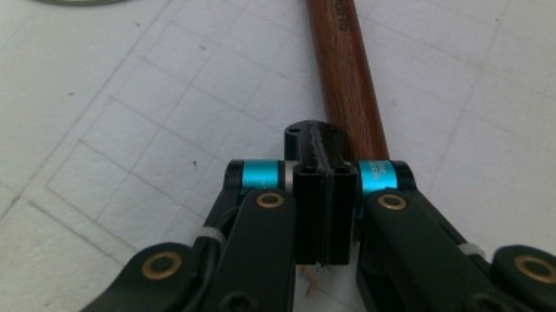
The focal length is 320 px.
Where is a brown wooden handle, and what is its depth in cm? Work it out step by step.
Location: (353, 113)
Opposite edges: (319, 62), (364, 52)
Size in the image = sqrt((364 - 319)**2 + (62 - 52)**2) = 46 px
Physical size ~ 1.3 cm
Distance from the camera = focal length * physical size / size in the image = 320 * 1.3 / 46 = 9.0 cm
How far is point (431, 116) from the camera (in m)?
0.12
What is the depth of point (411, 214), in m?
0.07
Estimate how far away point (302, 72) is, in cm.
12.5
